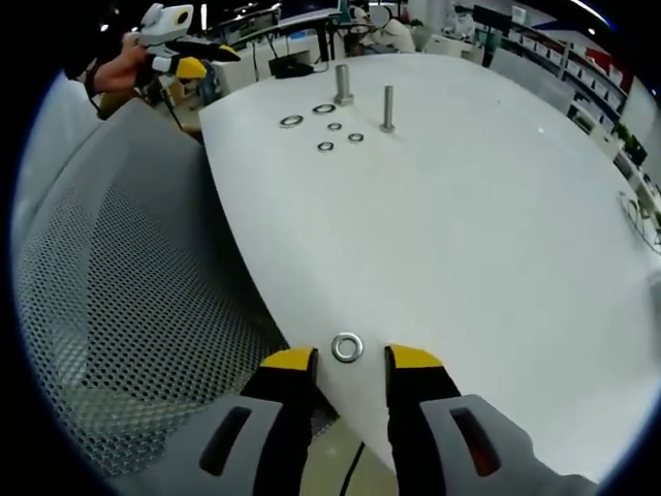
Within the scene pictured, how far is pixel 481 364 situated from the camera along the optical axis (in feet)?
0.360

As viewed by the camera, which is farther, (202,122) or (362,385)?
(202,122)

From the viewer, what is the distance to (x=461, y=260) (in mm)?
148

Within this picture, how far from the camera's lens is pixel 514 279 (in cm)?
13.4

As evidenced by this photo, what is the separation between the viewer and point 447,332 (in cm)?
12.5

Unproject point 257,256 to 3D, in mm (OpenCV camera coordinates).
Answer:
(-64, 4, 166)

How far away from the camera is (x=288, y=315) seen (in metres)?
0.141

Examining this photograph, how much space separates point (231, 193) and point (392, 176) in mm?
166

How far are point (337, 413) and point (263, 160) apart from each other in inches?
9.99

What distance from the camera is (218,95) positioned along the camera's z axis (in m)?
2.444

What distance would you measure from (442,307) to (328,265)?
0.281 feet

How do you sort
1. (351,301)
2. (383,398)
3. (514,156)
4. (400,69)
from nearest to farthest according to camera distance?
(383,398), (351,301), (514,156), (400,69)

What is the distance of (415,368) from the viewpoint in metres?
0.081

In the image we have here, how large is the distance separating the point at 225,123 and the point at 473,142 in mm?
409

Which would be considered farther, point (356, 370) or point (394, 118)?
point (394, 118)

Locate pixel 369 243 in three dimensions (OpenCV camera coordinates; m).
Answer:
(0.023, -0.006, 0.163)

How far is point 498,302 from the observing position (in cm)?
12.8
